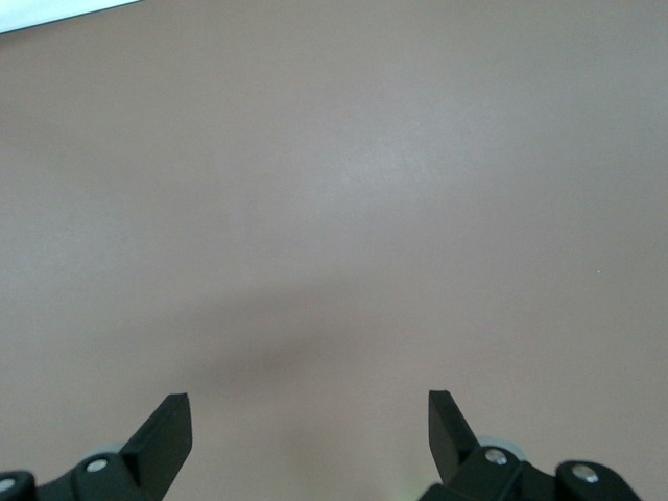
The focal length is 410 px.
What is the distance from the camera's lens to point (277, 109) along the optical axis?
25.30 inches

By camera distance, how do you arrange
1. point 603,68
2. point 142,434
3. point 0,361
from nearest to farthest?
1. point 142,434
2. point 603,68
3. point 0,361

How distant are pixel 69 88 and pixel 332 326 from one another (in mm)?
574

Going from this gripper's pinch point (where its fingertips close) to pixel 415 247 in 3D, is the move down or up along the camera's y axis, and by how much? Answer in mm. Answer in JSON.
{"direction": "up", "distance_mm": 67}

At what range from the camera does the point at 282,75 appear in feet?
2.093

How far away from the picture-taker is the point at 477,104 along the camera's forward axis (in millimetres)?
637

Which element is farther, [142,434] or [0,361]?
[0,361]

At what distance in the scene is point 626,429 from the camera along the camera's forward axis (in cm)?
68.0

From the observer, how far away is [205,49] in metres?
0.636

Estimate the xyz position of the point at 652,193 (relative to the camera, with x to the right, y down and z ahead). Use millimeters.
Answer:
(510, -94, 645)

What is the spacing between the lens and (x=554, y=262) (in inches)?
25.89

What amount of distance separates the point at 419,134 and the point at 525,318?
351 millimetres

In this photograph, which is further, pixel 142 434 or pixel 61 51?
pixel 61 51

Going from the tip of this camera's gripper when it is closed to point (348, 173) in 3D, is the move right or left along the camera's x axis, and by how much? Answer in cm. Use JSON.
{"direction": "right", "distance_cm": 2.9}

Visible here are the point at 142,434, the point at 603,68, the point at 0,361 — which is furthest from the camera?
the point at 0,361

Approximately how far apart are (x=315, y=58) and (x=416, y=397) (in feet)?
1.893

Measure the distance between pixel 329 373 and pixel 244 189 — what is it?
1.098 feet

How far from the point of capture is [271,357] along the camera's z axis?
677mm

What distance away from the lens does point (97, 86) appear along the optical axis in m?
0.643

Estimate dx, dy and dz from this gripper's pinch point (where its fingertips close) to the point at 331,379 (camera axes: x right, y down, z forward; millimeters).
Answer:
(2, 154, 515)

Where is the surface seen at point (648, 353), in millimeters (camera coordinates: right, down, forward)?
(521, 169, 668)

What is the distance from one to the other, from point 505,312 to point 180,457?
62.4 centimetres

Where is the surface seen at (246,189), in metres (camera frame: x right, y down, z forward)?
(-0.145, -0.102, 0.654)

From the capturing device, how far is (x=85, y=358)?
680mm

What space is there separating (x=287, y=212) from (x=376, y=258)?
0.533ft

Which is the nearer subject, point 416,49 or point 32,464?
point 416,49

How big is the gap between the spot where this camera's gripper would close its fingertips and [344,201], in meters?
0.511
